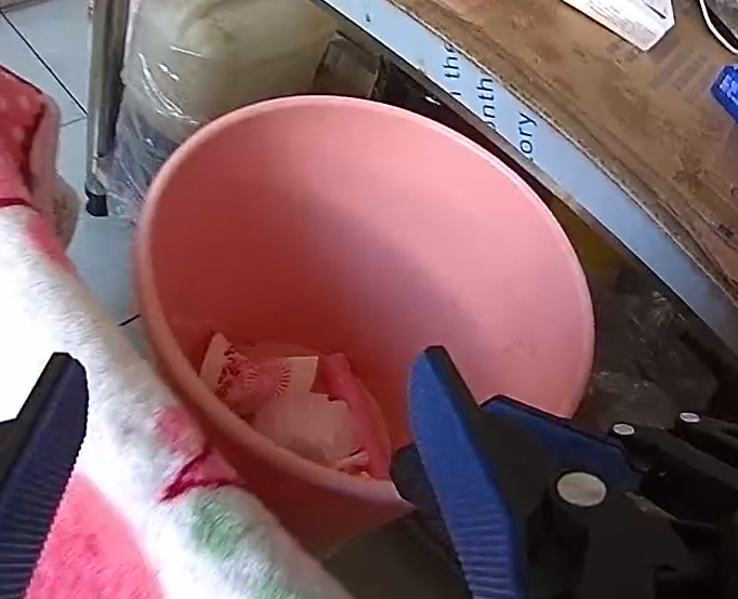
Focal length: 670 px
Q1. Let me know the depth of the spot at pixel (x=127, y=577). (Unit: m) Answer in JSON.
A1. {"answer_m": 0.166}

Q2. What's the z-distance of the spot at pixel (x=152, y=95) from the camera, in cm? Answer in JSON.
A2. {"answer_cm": 56.9}

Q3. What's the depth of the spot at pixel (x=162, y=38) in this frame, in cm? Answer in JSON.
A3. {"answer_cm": 52.3}

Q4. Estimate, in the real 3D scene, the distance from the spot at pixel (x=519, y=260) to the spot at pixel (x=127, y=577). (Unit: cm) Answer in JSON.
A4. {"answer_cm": 28.0}

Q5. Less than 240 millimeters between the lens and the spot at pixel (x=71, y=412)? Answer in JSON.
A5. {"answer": true}

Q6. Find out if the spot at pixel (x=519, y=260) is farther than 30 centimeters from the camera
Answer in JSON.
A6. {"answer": true}

